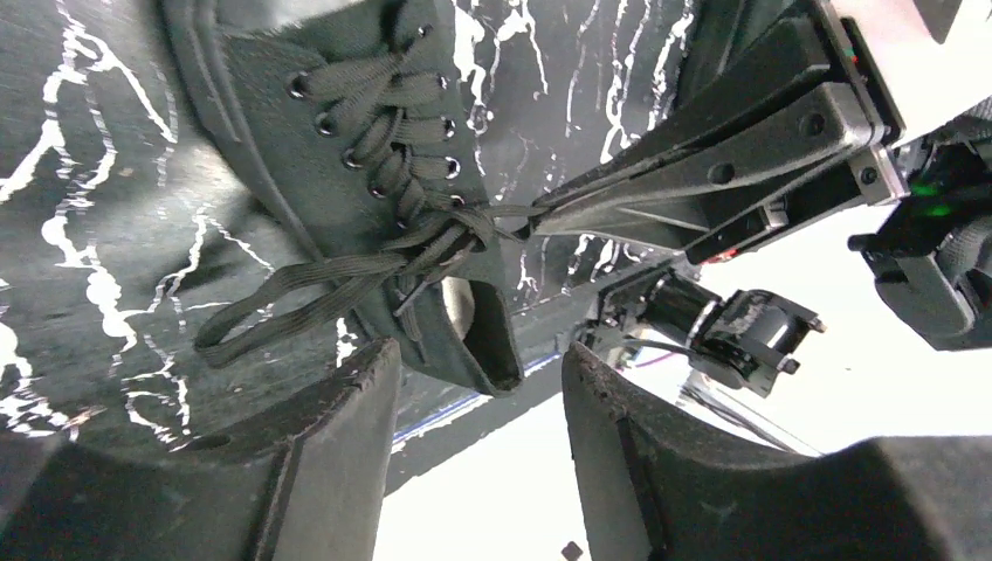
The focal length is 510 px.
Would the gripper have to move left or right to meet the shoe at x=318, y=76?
Left.

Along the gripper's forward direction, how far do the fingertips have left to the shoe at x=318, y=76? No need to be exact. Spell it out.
Seven centimetres.

